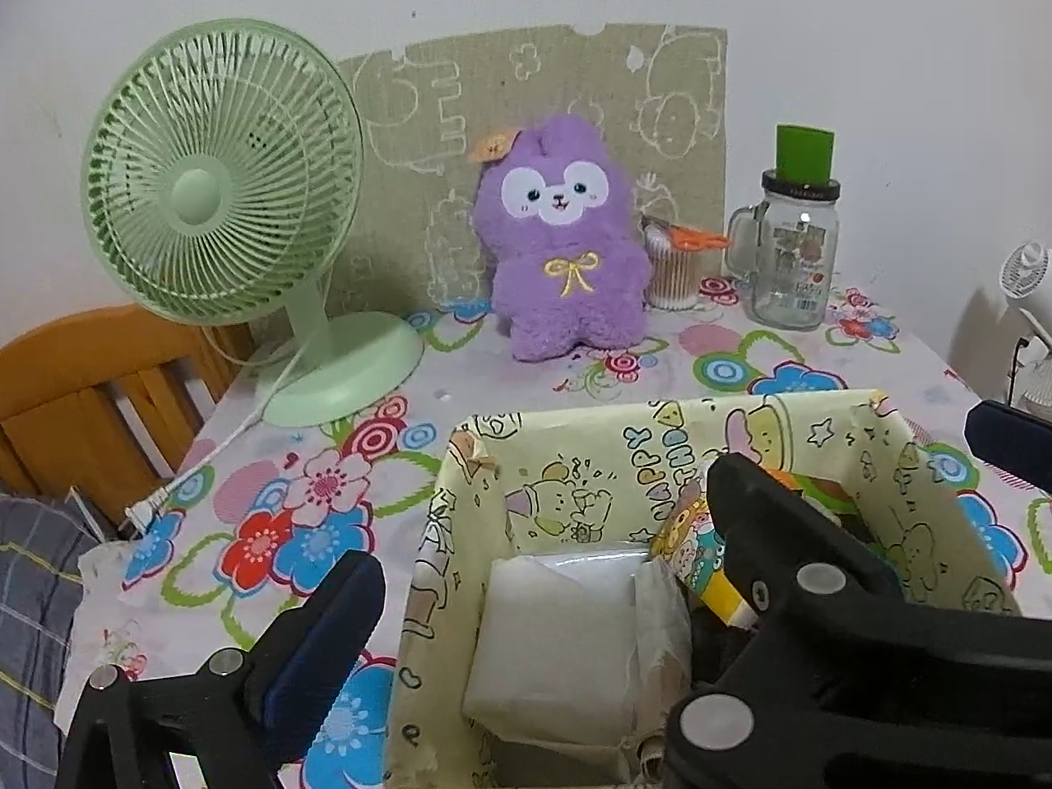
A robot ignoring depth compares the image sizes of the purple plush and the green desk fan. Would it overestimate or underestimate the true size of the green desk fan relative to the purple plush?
overestimate
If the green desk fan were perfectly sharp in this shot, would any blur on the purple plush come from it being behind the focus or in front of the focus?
behind the focus
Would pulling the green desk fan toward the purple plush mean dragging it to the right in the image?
yes
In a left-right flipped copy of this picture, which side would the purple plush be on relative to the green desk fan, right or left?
left
